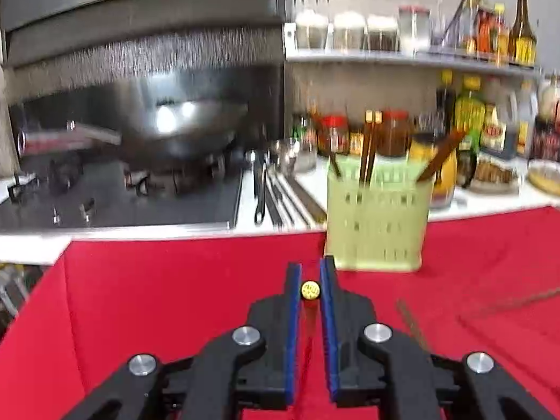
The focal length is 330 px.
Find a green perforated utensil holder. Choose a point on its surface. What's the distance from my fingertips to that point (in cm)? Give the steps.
Where the fingertips would meet: at (305, 277), depth: about 13.1 cm
Green perforated utensil holder: at (377, 223), depth: about 42.4 cm
Forward = object depth - fingertip depth = 42.4 - 13.1 = 29.3 cm
Right of the fingertips: about 9.3 cm
Down from the fingertips: about 0.7 cm
Straight-line distance = sqrt(forward^2 + right^2 + down^2) = sqrt(29.3^2 + 9.3^2 + 0.7^2) = 30.7 cm
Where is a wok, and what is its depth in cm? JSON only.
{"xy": [138, 143], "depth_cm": 52.9}
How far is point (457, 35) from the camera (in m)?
0.775
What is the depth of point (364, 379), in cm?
6.8
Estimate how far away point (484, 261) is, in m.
0.450
